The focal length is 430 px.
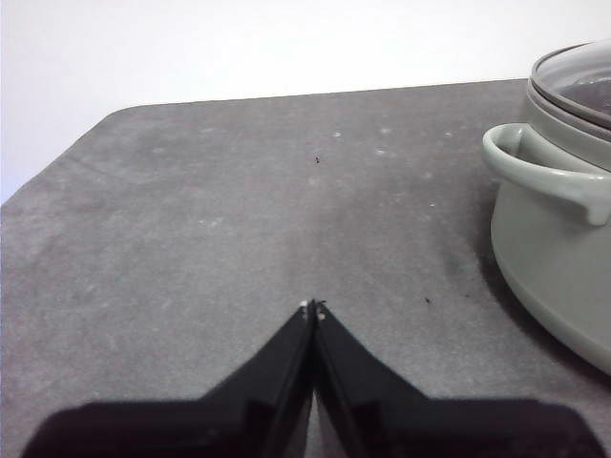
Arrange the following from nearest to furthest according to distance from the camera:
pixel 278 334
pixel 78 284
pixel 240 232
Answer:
pixel 278 334 → pixel 78 284 → pixel 240 232

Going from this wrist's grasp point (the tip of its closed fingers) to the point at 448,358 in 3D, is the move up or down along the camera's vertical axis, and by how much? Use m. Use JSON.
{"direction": "down", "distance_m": 0.050}

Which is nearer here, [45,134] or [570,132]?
[570,132]

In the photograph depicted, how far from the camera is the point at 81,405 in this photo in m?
0.251

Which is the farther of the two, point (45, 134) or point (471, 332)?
point (45, 134)

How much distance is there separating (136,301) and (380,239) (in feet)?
0.652

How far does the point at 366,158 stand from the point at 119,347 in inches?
13.11

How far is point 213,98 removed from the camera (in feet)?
2.436

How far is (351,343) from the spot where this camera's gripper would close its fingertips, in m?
0.032

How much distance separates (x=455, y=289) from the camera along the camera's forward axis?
309mm

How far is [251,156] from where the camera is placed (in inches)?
21.09

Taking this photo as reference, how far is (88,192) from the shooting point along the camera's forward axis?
482 millimetres

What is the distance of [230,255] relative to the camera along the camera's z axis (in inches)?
14.32

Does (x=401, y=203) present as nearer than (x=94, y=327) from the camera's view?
No

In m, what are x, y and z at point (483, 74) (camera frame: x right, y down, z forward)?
(0.291, -0.264, 0.743)

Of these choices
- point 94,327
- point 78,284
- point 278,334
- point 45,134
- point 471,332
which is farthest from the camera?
point 45,134

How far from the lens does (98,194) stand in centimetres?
47.6

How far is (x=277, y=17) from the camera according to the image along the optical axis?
67.9 centimetres

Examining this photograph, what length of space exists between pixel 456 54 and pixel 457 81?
4.5 centimetres

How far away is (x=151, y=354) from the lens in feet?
0.915

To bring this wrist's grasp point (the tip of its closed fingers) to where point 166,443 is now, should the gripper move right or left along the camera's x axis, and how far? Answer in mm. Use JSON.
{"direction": "left", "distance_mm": 17}

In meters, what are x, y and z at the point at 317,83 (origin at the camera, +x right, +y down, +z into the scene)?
(0.008, -0.248, 0.736)

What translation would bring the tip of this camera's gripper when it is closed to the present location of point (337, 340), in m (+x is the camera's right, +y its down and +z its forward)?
(0.006, 0.000, -0.029)

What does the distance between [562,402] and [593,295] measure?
6.3 centimetres

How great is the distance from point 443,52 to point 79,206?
23.35 inches

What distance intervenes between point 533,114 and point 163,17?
620 millimetres

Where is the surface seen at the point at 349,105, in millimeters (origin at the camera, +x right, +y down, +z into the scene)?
(58, -195, 679)
